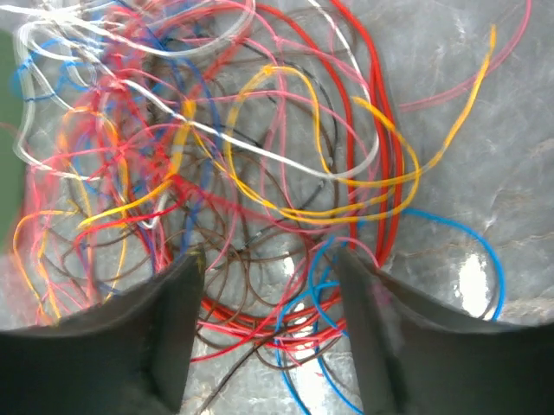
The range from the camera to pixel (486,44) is 16.6 cm.
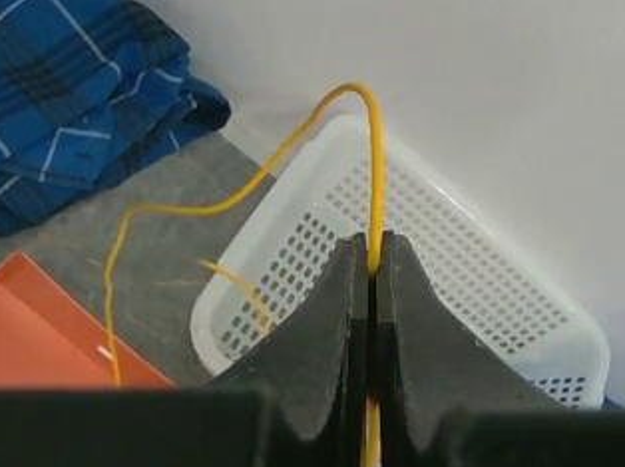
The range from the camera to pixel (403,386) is 8.1 cm.
